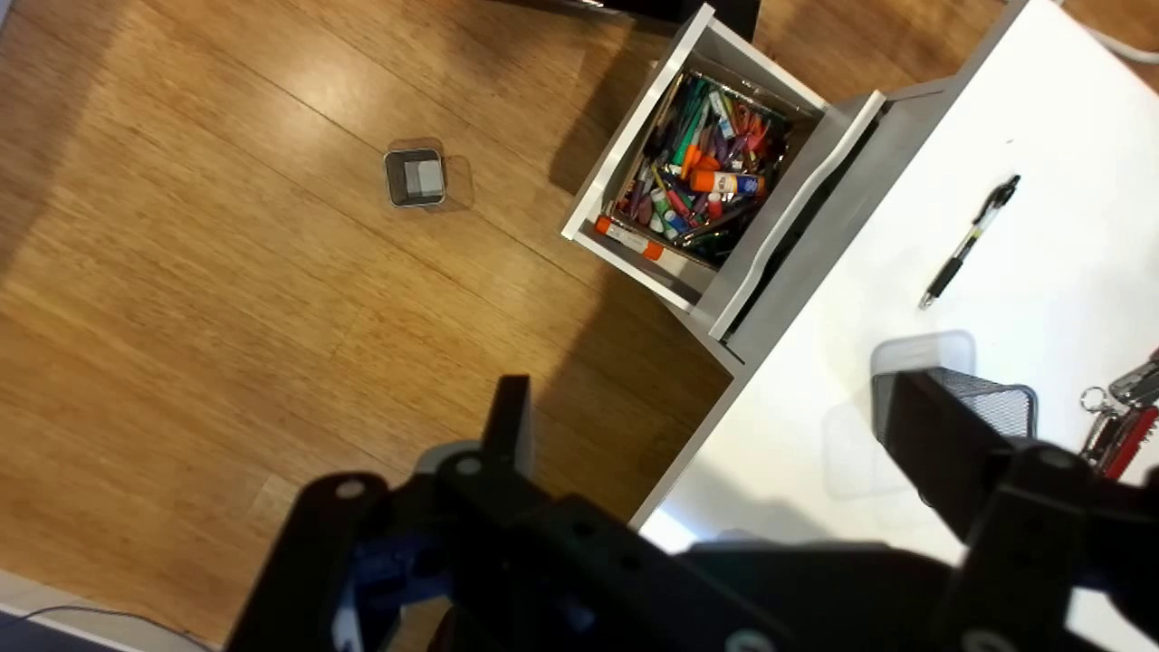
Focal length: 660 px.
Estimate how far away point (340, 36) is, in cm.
118.7
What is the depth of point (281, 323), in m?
1.306
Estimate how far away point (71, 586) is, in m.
1.395
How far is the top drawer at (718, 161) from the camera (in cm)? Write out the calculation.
Actual size: about 31.9 cm
Edges: (639, 282), (781, 67)
Size in the image = sqrt((781 - 639)^2 + (282 - 67)^2) = 258 px
Distance from the camera = focal length * actual size / size in the image = 660 * 31.9 / 258 = 81.6 cm
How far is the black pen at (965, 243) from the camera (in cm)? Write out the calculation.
Actual size: about 14.2 cm
Edges: (919, 308), (1015, 175)
Size in the image = sqrt((1015 - 919)^2 + (308 - 175)^2) = 164 px
Distance from the camera = focal length * actual size / size in the image = 660 * 14.2 / 164 = 57.1 cm
